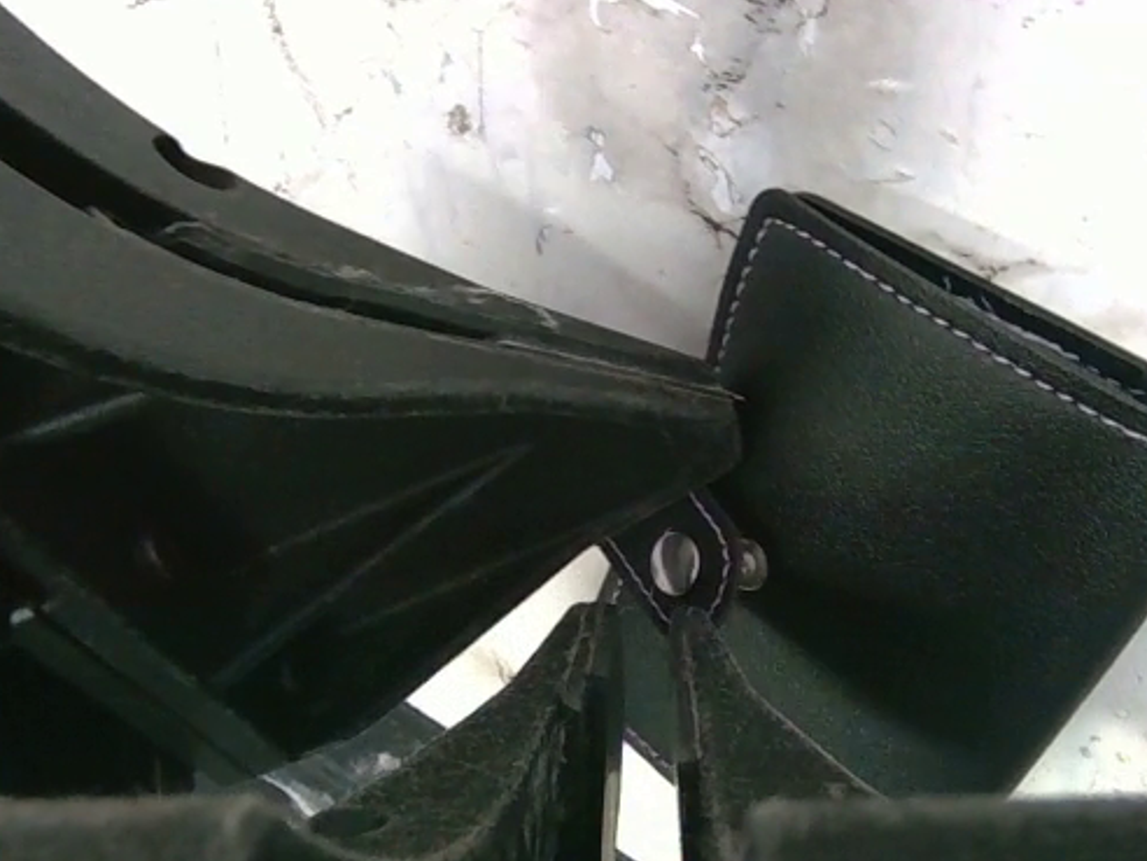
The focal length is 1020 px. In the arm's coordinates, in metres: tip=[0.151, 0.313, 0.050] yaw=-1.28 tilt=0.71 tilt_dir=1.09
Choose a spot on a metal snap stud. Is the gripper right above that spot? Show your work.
Metal snap stud: at (677, 558)
Spot straight below the gripper: (764, 535)
Offset right in the image: about -0.005 m
Offset up in the image: about 0.003 m
Image right, in the arm's axes = (cos(yaw), sin(yaw)) = (cos(-1.28), sin(-1.28)) = (0.287, -0.958)
Image up, in the arm's axes = (-sin(yaw), cos(yaw)) = (0.958, 0.287)
Move = offset right * image right + offset up * image up = -0.005 * (0.287, -0.958) + 0.003 * (0.958, 0.287) = (0.001, 0.006) m
Target = tip + move = (0.151, 0.313) + (0.001, 0.006) = (0.152, 0.319) m
Distance to move = sqrt(0.001^2 + 0.006^2) = 0.006 m
Lined up (within 0.02 m)? 0.006 < 0.02, so yes
